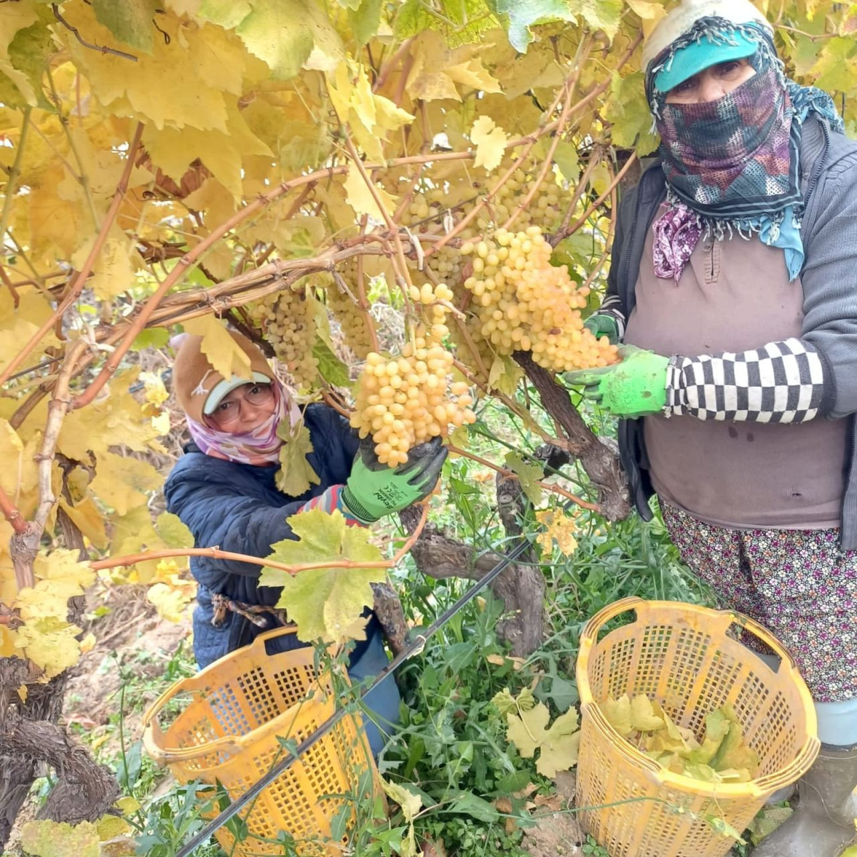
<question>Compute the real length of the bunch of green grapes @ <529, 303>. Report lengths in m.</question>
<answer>I'd guess 0.27 meters.</answer>
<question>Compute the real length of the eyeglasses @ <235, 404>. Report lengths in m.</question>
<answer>I'd guess 0.15 meters.</answer>
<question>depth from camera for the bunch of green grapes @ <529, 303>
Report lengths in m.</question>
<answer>Roughly 1.45 meters.</answer>
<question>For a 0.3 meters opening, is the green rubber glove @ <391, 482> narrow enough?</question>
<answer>Yep</answer>
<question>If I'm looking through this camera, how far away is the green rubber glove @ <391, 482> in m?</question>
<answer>Its depth is about 1.50 meters.</answer>
